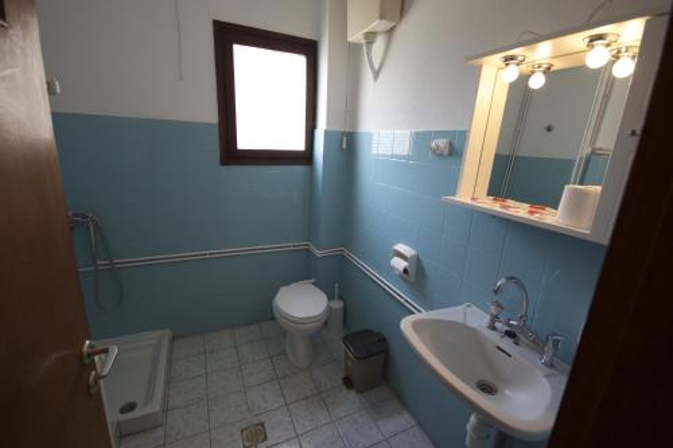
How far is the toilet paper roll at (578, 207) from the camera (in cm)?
83.0
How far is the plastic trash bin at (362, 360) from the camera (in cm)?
183.8
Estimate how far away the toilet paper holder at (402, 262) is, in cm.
162.9
